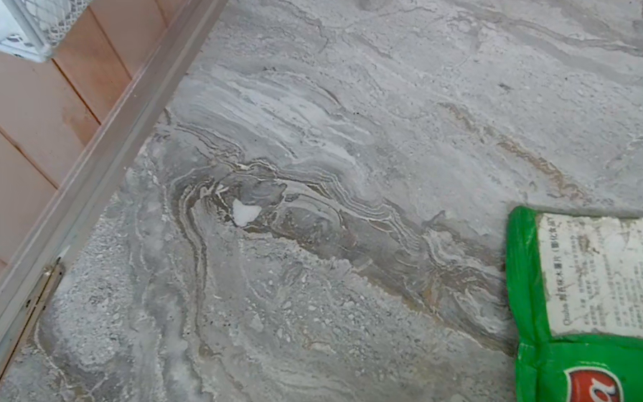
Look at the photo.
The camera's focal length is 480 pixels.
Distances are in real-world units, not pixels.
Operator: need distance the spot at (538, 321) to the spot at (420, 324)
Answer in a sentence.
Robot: The segment joining the spot at (538, 321) and the spot at (420, 324) has a length of 65 millimeters.
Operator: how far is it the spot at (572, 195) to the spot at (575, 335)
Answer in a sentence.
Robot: Between the spot at (572, 195) and the spot at (575, 335), the distance is 97 millimeters.
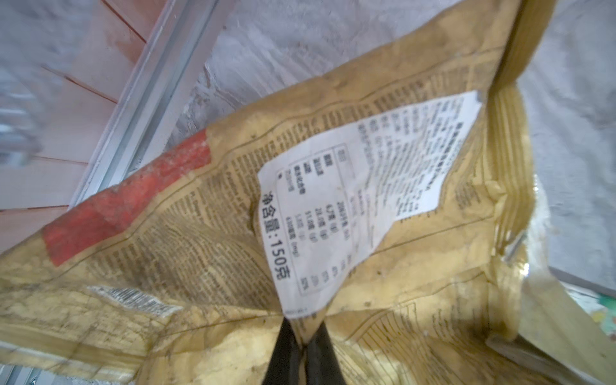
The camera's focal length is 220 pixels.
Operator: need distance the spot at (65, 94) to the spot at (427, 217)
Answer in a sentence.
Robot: The segment joining the spot at (65, 94) and the spot at (427, 217) has a length of 278 millimeters.
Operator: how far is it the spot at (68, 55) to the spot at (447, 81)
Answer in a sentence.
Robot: Between the spot at (68, 55) and the spot at (447, 81), the distance is 256 millimeters.
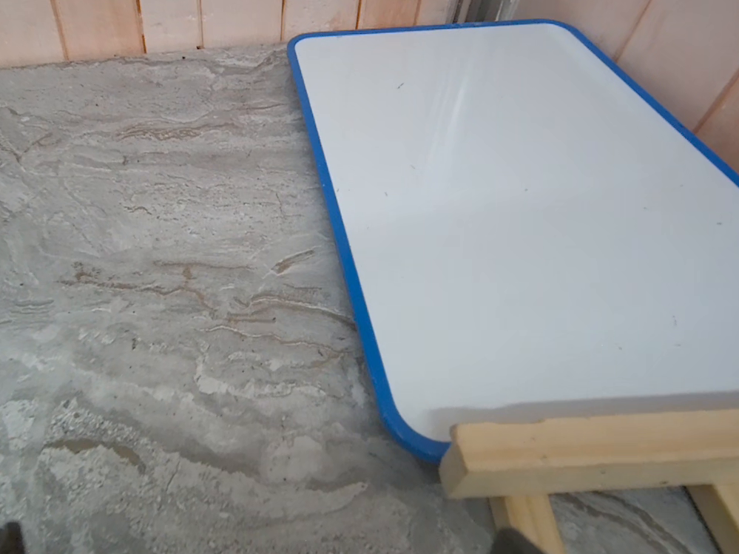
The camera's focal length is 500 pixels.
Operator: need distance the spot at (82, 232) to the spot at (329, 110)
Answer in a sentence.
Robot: The segment joining the spot at (82, 232) and the spot at (329, 110) has a length of 164 millimeters.
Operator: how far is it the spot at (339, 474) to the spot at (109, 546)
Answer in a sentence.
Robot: Between the spot at (339, 474) and the spot at (109, 546), the distance is 84 millimeters.
